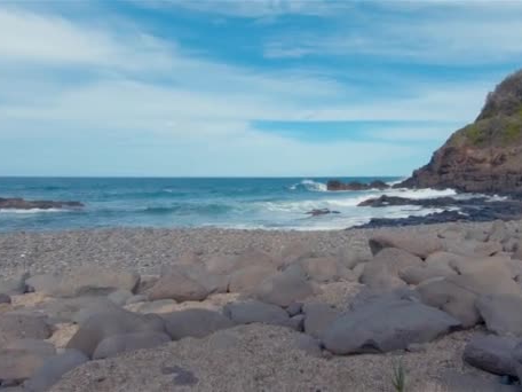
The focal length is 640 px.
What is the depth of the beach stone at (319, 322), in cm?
455.9
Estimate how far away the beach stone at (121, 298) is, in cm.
614.1
